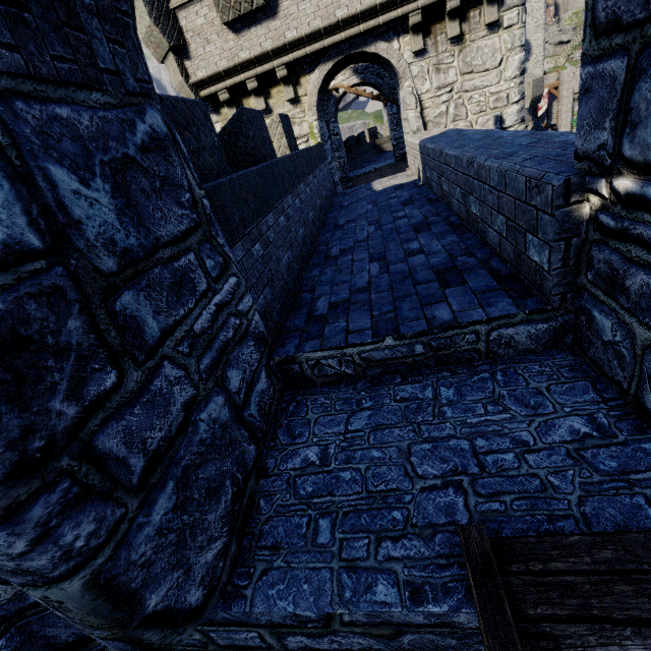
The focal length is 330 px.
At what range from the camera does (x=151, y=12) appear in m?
9.00

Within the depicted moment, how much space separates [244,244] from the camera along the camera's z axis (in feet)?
11.1

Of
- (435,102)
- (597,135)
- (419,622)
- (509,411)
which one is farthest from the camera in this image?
(435,102)

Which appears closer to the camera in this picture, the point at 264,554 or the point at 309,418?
the point at 264,554

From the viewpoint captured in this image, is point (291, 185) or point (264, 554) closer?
point (264, 554)

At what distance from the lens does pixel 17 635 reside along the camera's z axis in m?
2.20

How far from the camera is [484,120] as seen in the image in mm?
10312

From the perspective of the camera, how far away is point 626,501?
1861mm

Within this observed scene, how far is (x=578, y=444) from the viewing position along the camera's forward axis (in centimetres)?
221

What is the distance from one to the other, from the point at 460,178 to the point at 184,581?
215 inches

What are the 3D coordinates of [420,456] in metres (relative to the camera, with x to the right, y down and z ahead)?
(0.72, 0.99, 2.47)

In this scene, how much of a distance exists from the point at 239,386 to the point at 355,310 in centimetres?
165

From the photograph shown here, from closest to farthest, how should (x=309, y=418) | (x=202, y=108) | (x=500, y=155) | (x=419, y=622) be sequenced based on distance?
(x=419, y=622), (x=309, y=418), (x=500, y=155), (x=202, y=108)

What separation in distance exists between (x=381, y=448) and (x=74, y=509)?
1992 millimetres

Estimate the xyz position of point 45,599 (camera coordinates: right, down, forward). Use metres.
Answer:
(-1.19, 1.16, 1.38)

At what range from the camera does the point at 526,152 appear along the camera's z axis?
337 centimetres

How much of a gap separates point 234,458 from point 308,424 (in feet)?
2.81

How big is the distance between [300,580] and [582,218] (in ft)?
10.3

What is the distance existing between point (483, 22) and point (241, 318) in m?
11.7

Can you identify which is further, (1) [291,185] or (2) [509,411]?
(1) [291,185]

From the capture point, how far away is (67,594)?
1.35 meters

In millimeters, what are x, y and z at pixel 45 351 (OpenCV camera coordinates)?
(-1113, 103, 1293)

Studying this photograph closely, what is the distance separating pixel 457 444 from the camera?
97.2 inches
